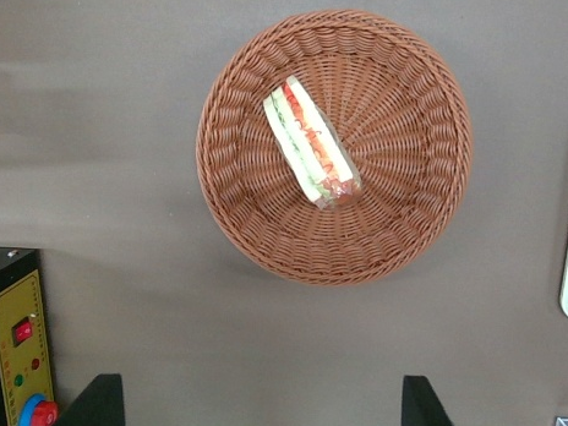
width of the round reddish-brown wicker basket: 291mm
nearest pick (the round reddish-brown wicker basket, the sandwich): the sandwich
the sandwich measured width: 55mm
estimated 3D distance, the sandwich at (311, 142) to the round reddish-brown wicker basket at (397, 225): 163mm
